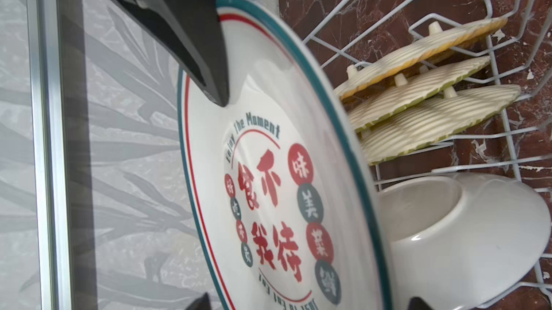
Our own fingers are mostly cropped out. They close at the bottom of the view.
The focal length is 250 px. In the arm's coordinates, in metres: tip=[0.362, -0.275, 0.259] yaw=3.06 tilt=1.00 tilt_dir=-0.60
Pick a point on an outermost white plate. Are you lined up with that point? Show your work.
Outermost white plate: pixel (279, 181)
Where the gripper would land if lowered straight down: (330, 299)
Error right in the picture ≈ -0.034 m
Error up in the picture ≈ 0.044 m
Picture right, in the arm's axes = (cos(yaw), sin(yaw)) = (cos(3.06), sin(3.06)) = (-0.997, 0.082)
Picture up, in the arm's axes = (-sin(yaw), cos(yaw)) = (-0.082, -0.997)
Move = error right × picture right + error up × picture up = -0.034 × (-0.997, 0.082) + 0.044 × (-0.082, -0.997) = (0.030, -0.047) m
Goal = tip + move = (0.362, -0.275) + (0.030, -0.047) = (0.392, -0.322) m
Length of the move = √(0.030² + (-0.047)²) = 0.056 m
Lined up (within 0.02 m)? 0.056 ≥ 0.02, so no
